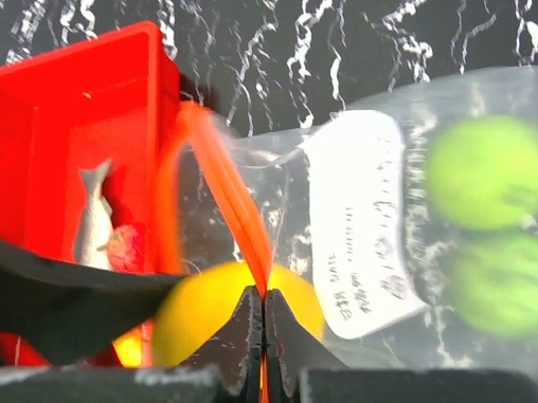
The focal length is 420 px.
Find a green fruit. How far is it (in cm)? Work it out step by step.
Position in the image: (489, 173)
Edge pixels: (478, 119), (501, 226)
Size in the image = sqrt((501 - 478)^2 + (226 - 119)^2) = 109 px
Actual size: about 11.0 cm
Distance from the camera = focal length * actual size / size in the image = 420 * 11.0 / 109 = 42.4 cm
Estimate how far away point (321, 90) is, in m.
0.476
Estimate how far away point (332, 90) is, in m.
0.471
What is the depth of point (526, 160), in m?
0.390
